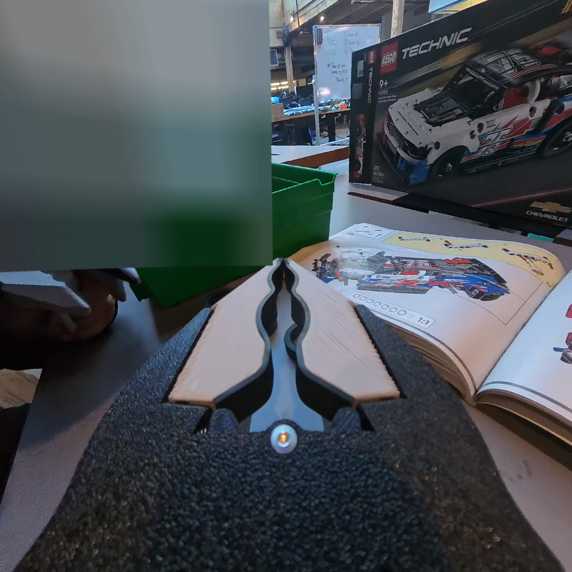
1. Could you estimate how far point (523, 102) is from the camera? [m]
0.324m.
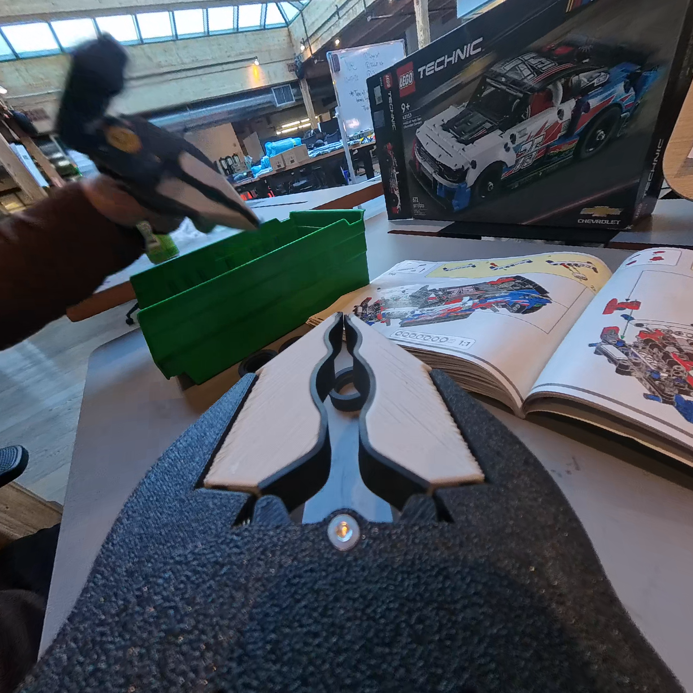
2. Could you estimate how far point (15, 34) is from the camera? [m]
4.448m.
